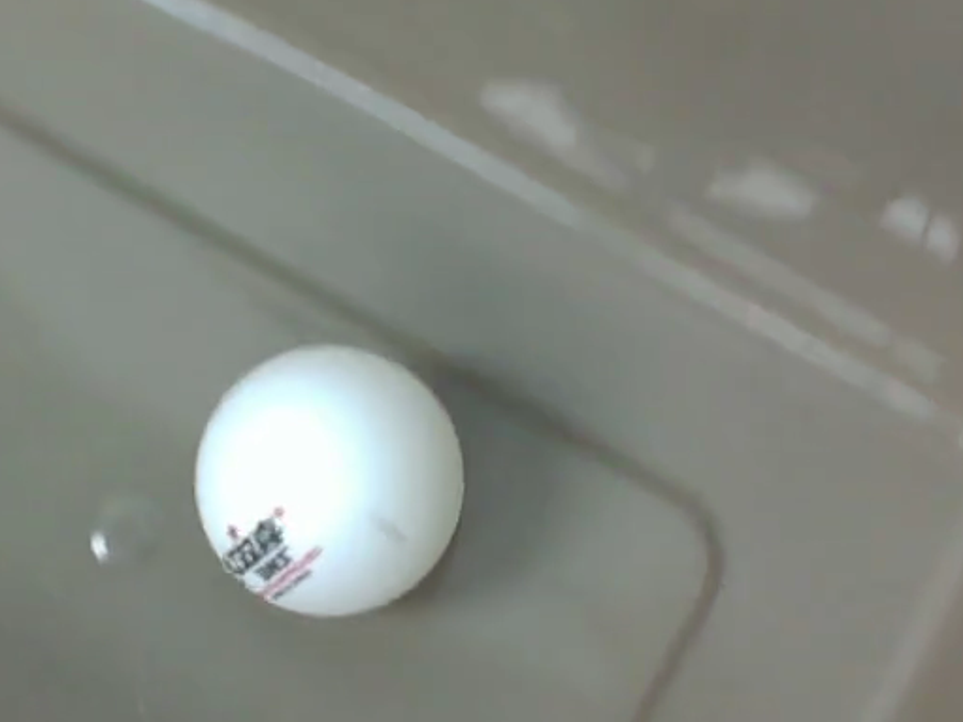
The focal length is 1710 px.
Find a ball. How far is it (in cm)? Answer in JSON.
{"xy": [326, 453], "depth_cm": 23.9}
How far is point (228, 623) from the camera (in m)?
0.272
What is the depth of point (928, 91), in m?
0.225
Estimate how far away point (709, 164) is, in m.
0.272
